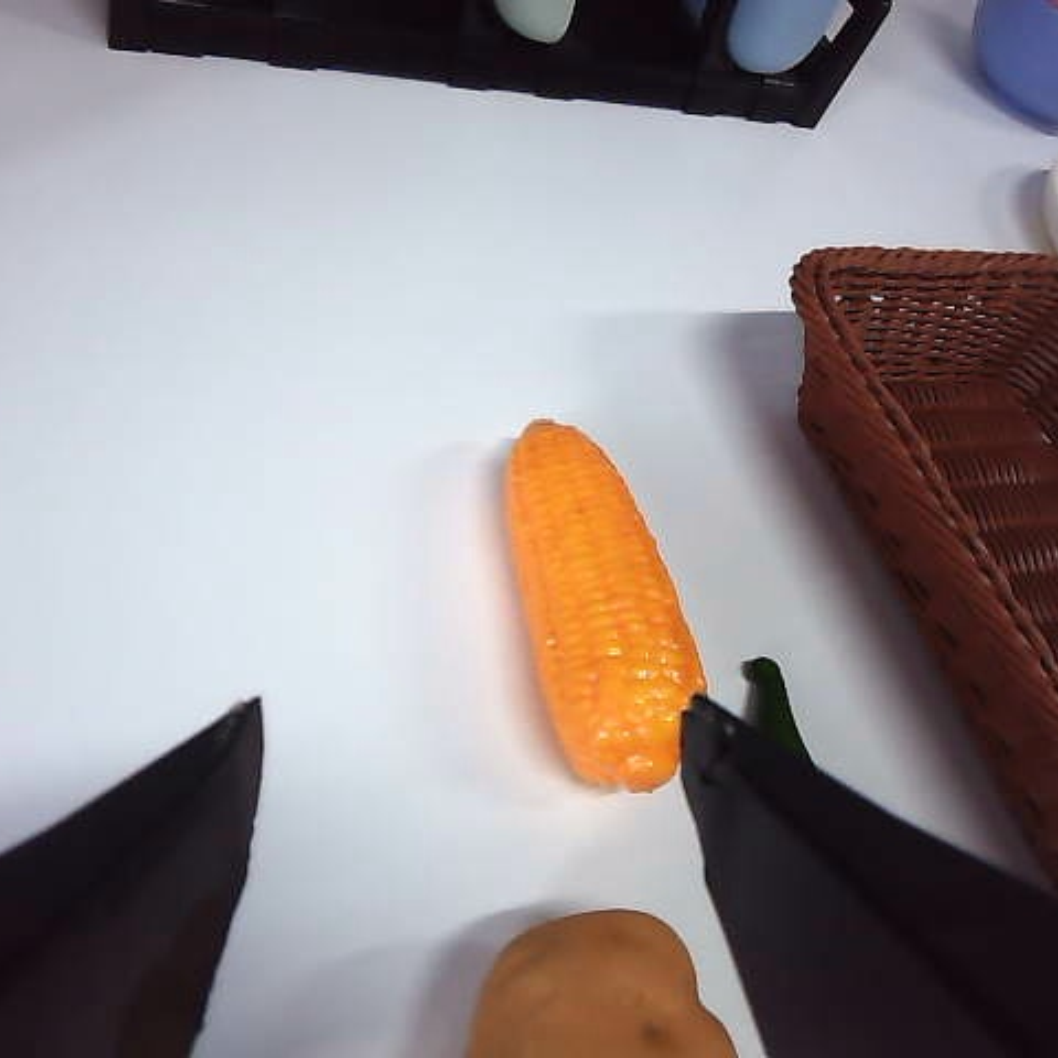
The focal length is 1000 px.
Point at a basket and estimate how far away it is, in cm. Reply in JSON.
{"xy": [1012, 510], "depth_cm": 43.0}
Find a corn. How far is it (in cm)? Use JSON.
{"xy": [602, 598], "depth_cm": 30.5}
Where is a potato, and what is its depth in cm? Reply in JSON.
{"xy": [602, 995], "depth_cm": 23.3}
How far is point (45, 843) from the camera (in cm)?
9.2
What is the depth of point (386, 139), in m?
0.48
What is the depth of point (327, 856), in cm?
28.4
